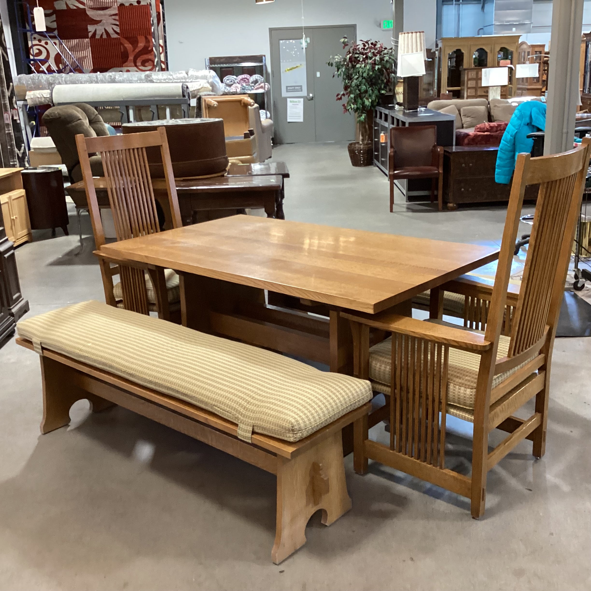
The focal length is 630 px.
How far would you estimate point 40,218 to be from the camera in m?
6.38

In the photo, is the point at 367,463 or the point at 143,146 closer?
the point at 367,463

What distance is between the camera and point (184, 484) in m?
2.26

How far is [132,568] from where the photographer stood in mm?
1846

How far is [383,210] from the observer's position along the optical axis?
6.97 metres

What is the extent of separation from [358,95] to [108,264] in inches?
288

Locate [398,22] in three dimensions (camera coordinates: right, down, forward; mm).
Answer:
(1543, -4088, 9398)

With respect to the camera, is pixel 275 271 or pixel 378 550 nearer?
pixel 378 550

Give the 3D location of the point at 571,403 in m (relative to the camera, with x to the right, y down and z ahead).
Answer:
(1.19, 0.47, 2.72)

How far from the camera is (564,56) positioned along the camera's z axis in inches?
158

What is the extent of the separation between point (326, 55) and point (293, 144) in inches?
81.8

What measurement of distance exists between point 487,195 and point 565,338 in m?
3.61

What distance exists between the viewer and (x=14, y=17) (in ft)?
37.5

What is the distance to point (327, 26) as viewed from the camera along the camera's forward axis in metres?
13.9

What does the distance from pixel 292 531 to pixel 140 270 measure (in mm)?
1512

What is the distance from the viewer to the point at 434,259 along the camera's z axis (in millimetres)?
2314

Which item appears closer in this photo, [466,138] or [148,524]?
[148,524]

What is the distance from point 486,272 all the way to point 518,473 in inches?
90.8

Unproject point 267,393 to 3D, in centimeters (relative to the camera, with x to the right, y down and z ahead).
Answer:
(-8, 29, 183)

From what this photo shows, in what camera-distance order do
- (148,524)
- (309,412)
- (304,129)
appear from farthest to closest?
(304,129)
(148,524)
(309,412)

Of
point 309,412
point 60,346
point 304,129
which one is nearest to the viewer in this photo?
point 309,412

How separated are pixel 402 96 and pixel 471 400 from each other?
276 inches

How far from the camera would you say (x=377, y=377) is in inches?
83.0
